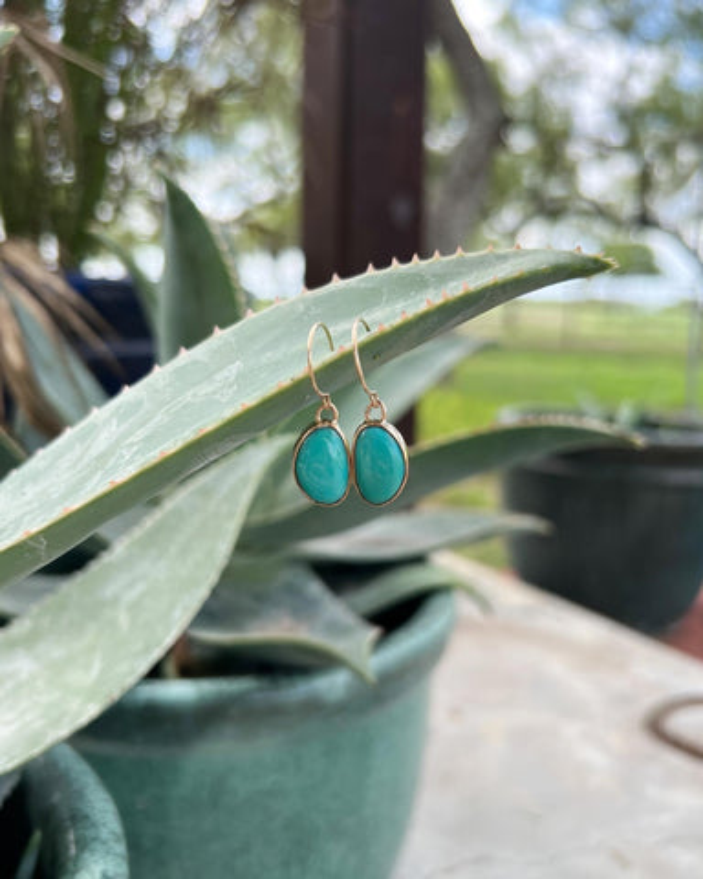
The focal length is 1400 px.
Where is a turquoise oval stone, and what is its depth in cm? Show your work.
Location: (323, 466)
Endpoints: (321, 427), (324, 502)
Apparent size = sqrt((324 - 321)^2 + (502 - 427)^2) = 75 px
Actual size: about 1.4 cm
Depth = focal length * actual size / apparent size = 1400 * 1.4 / 75 = 26.1 cm
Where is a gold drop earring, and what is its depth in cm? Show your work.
Location: (376, 444)
Endpoints: (357, 317), (385, 502)
Apparent size = sqrt((385 - 357)^2 + (502 - 317)^2) = 187 px
Actual size: about 3.6 cm
Depth = focal length * actual size / apparent size = 1400 * 3.6 / 187 = 27.0 cm
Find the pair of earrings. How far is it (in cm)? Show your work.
Location: (334, 449)
Endpoints: (324, 325), (363, 499)
Apparent size = sqrt((363 - 324)^2 + (499 - 325)^2) = 178 px
Actual size: about 3.4 cm
Depth = focal length * actual size / apparent size = 1400 * 3.4 / 178 = 26.7 cm
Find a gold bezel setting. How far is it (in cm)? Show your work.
Location: (348, 460)
Endpoints: (319, 422), (328, 506)
Apparent size = sqrt((328 - 319)^2 + (506 - 422)^2) = 84 px
Actual size: about 1.6 cm
Depth = focal length * actual size / apparent size = 1400 * 1.6 / 84 = 26.7 cm
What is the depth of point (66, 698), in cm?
31.0
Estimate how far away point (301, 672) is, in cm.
39.5
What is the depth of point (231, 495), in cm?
37.0
